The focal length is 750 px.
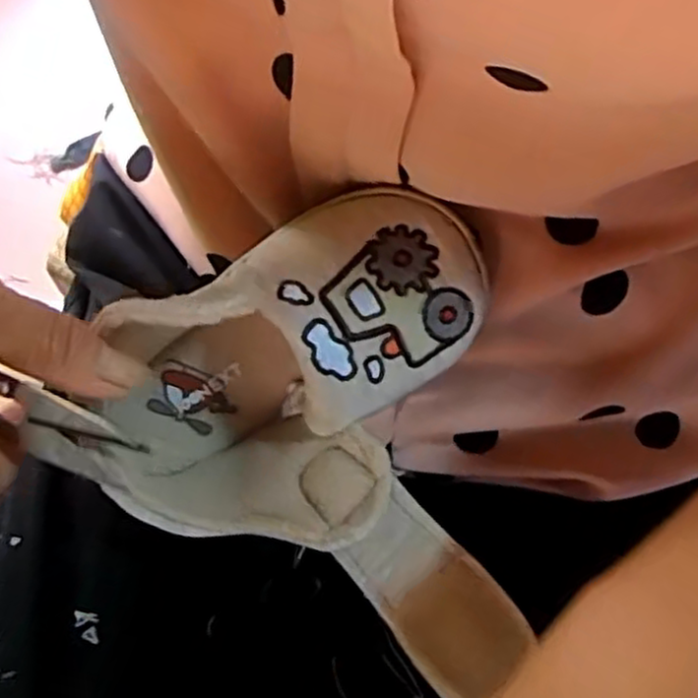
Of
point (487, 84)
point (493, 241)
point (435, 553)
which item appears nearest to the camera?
point (487, 84)

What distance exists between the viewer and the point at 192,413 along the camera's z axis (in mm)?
273

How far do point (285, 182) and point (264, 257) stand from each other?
0.105 feet

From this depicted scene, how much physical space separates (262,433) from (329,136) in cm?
10.7

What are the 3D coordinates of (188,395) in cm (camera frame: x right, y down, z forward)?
(-5.8, 1.7, 27.2)

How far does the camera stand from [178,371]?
0.883ft

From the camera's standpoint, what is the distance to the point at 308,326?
23.2 cm

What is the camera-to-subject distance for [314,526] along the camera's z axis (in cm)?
23.9

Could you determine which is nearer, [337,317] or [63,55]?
[337,317]

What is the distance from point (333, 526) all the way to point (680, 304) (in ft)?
0.483

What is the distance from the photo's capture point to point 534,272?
25.8 centimetres

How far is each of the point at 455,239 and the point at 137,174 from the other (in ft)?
0.533

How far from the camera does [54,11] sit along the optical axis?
3.177ft

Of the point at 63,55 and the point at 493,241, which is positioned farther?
the point at 63,55

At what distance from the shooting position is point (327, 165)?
249 millimetres

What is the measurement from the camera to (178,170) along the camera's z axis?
27.5 centimetres

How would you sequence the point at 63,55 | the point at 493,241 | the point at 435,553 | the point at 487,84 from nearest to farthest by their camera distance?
the point at 487,84 → the point at 435,553 → the point at 493,241 → the point at 63,55

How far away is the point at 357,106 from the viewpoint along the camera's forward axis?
0.229 meters

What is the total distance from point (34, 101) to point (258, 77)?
2.793ft

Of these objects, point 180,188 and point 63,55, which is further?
point 63,55

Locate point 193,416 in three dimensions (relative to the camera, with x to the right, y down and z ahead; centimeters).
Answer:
(-5.7, 2.5, 27.4)

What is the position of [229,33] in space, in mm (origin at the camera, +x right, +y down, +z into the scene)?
(-37, -97, 229)

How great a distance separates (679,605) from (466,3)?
13.9 cm
